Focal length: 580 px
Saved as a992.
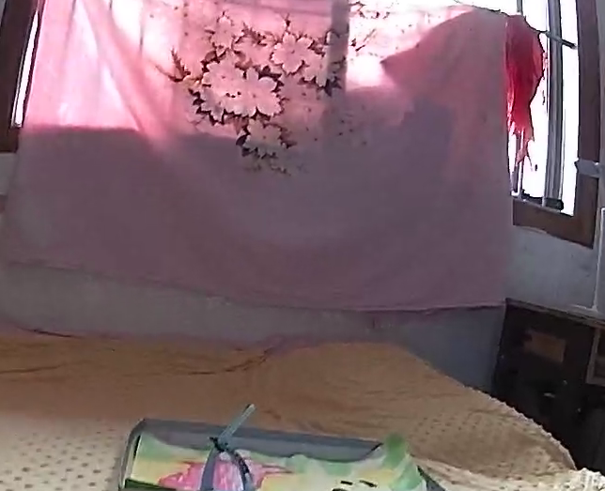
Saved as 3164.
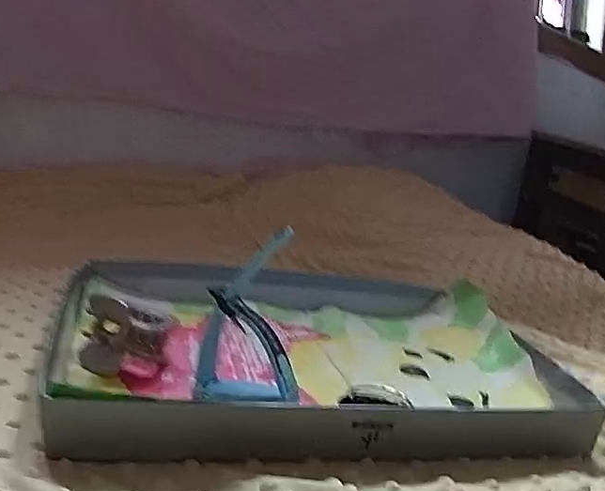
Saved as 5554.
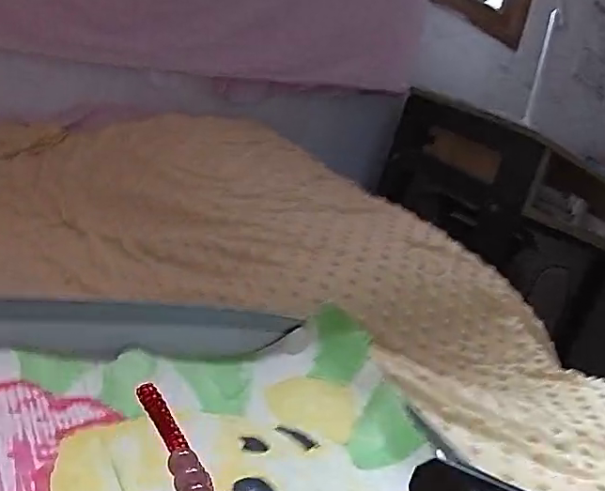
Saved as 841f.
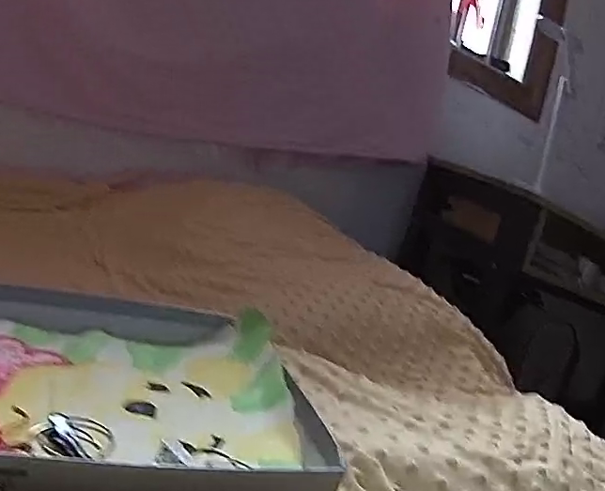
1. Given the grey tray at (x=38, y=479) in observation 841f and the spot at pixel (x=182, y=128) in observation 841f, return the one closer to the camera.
the grey tray at (x=38, y=479) in observation 841f
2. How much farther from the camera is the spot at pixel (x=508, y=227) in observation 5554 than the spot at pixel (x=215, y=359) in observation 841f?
0.56m
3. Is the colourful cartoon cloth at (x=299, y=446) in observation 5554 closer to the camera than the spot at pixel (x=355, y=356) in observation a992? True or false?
true
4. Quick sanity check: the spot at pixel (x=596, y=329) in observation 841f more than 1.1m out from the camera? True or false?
true
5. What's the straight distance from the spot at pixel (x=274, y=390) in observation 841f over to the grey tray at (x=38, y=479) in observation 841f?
around 0.21m
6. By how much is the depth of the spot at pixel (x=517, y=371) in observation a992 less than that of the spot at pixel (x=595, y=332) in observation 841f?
0.26m
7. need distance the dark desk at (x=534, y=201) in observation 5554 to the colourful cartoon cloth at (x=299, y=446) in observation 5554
around 0.88m
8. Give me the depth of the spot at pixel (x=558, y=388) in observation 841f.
around 1.13m
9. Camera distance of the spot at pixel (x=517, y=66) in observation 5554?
around 1.40m
